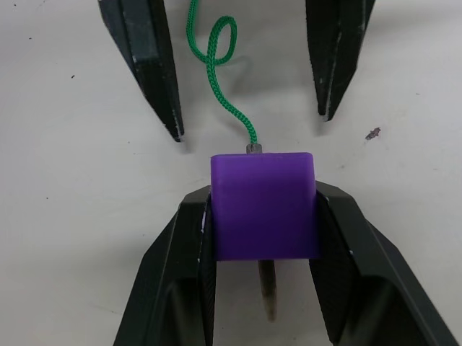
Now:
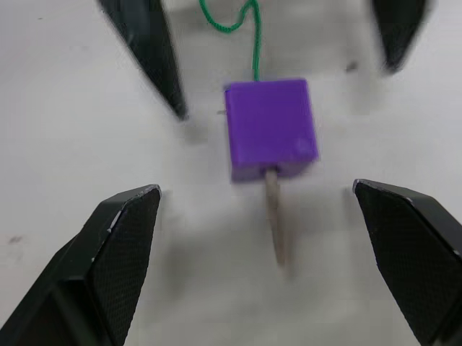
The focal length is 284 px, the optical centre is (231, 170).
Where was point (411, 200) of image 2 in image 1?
on the gripper
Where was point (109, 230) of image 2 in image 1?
on the gripper
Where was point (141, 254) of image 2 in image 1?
on the gripper
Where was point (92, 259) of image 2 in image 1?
on the gripper
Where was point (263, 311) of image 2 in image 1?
out of view
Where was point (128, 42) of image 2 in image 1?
moved
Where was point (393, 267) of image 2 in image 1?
on the gripper
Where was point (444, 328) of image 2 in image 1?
on the gripper
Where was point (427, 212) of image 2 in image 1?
on the gripper
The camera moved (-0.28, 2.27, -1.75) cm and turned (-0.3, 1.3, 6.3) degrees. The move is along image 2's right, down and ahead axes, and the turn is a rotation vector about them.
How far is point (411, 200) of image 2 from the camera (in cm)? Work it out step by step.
Same point in image 1: it moves with the camera, so can't triangulate
Depth by eye ≈ 7.2 cm
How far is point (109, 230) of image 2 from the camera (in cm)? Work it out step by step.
Same point in image 1: it moves with the camera, so can't triangulate
Depth by eye ≈ 6.5 cm
